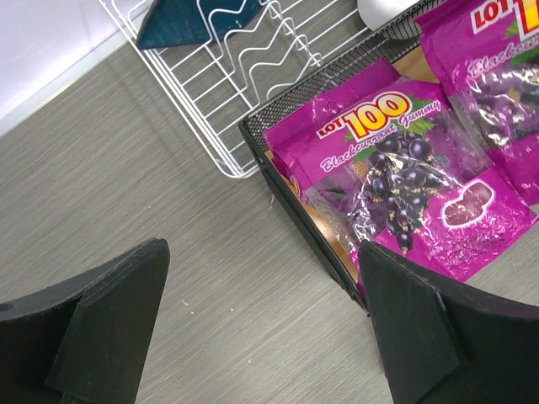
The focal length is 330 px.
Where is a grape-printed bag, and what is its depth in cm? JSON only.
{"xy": [399, 178], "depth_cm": 21.4}
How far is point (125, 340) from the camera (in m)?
0.10
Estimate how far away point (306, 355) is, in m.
0.45
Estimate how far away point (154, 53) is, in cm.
48.5
